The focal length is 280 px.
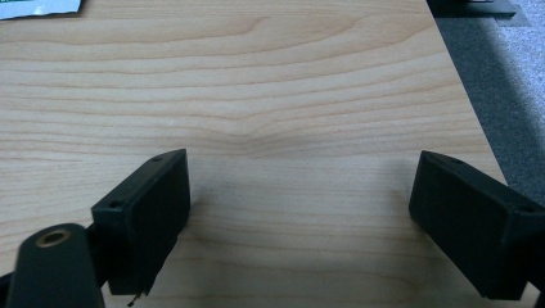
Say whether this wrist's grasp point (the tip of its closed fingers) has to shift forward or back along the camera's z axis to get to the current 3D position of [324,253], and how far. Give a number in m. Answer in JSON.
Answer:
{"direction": "back", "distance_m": 0.018}

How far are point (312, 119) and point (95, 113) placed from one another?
0.09 metres

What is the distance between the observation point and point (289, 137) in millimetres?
115

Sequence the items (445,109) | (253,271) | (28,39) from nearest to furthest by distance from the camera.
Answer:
1. (253,271)
2. (445,109)
3. (28,39)

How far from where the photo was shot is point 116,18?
15.0cm

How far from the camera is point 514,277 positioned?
6.2 cm

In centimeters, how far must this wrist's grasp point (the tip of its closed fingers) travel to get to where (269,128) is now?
2.2

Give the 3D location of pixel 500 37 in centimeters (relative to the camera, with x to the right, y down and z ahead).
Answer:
(85.1, -43.5, 102.8)

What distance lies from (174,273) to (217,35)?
113 mm

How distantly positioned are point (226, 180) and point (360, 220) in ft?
0.17

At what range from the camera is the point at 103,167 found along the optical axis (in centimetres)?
10.9

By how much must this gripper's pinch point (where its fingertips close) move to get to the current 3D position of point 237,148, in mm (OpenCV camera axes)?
(-23, -11, 0)

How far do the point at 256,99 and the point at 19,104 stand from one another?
10.5cm

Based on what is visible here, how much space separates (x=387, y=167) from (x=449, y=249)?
0.04 metres

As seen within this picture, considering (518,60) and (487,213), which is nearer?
(487,213)

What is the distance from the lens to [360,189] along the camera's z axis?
10.5cm

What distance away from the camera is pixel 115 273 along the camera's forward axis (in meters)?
0.06

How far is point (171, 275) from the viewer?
0.09 m

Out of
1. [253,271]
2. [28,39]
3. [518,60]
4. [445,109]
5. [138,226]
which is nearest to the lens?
[138,226]

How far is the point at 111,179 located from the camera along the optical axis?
107 millimetres

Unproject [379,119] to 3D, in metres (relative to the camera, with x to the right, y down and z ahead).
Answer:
(0.046, -0.015, 0.119)

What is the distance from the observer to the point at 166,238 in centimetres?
7.4

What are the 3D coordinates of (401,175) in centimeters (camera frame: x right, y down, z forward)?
(5.0, 0.8, 10.7)

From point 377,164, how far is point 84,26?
163 mm

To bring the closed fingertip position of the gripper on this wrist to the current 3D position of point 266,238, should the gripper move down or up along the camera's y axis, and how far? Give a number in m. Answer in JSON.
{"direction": "down", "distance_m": 0.021}

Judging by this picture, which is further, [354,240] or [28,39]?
[28,39]

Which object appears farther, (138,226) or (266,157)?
(266,157)
